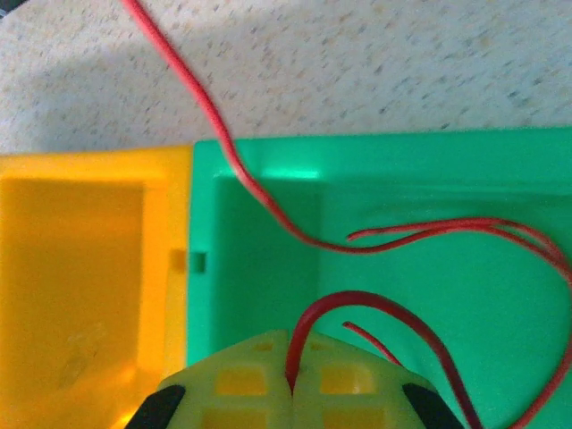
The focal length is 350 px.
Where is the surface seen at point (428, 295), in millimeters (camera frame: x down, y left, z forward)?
(32, -58, 142)

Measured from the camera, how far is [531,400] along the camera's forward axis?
12.6cm

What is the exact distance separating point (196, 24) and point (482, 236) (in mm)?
188

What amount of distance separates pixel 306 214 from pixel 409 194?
4.4 cm

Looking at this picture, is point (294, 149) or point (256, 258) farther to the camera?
point (256, 258)

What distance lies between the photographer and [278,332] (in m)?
0.087

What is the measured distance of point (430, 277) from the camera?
5.58 inches

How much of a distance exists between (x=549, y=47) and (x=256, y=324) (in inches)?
5.62

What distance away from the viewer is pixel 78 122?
256mm

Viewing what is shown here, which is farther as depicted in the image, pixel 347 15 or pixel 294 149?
pixel 347 15

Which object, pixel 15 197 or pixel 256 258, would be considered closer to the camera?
pixel 256 258

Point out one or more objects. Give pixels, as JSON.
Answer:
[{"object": "red cable", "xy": [268, 201]}]

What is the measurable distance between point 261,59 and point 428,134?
0.133 metres

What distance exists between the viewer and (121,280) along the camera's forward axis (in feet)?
0.669

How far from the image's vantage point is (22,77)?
29.1 cm

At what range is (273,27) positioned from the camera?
0.583ft

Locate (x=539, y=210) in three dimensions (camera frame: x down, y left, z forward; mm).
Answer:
(-3, -91, 124)

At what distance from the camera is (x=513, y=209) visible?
5.04 inches
